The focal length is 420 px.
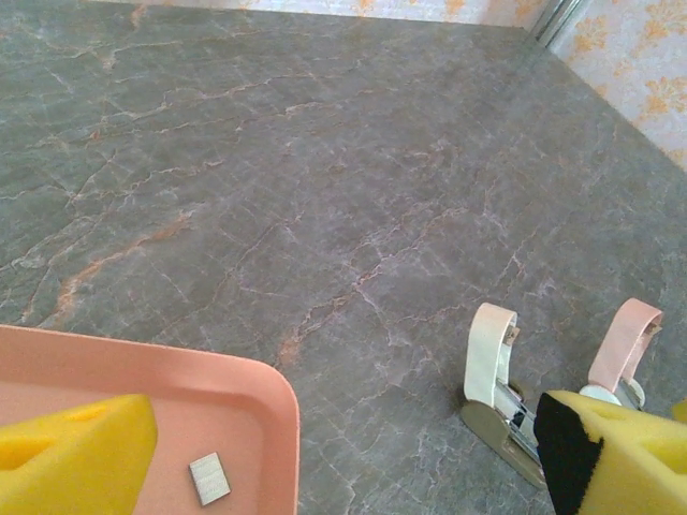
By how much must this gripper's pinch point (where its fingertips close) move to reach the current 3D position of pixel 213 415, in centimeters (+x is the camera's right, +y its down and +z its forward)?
(-5.9, 3.8, 10.1)

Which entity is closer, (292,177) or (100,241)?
(100,241)

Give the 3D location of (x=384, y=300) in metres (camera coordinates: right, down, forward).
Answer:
(0.029, 0.027, 0.265)

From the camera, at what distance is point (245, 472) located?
0.18 metres

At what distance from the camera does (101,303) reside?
0.692ft

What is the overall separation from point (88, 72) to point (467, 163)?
0.31m

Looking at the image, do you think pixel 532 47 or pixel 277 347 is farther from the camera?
pixel 532 47

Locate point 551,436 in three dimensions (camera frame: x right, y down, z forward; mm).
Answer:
(44, 37, 86)

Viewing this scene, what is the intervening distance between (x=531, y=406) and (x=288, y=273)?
0.17 meters

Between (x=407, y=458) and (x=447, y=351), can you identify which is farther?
(x=447, y=351)

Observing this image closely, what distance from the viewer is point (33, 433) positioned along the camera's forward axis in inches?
2.88

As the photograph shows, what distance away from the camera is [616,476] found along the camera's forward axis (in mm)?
66

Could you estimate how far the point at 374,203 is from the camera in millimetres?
313

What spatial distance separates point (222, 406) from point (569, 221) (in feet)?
1.10

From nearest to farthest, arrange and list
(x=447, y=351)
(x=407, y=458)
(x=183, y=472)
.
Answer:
1. (x=183, y=472)
2. (x=407, y=458)
3. (x=447, y=351)

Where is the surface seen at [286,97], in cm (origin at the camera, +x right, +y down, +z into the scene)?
(-4.4, -13.6, 35.5)

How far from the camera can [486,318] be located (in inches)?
7.66

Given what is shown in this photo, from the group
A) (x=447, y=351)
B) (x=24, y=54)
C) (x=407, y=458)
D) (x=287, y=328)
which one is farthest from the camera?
(x=24, y=54)

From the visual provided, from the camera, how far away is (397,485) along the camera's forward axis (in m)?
0.20

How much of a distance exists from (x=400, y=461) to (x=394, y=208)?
0.575 ft

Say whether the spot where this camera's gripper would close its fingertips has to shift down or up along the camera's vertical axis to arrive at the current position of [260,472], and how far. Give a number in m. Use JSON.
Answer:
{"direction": "down", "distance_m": 0.061}

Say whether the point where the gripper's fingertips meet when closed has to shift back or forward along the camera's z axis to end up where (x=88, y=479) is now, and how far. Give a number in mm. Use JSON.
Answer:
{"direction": "back", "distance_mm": 21}

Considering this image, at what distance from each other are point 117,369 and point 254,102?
0.24 metres

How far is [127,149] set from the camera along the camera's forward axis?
27.1 cm

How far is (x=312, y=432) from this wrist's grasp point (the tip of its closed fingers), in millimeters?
124

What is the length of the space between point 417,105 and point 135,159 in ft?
0.87

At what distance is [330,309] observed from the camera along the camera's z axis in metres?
0.25
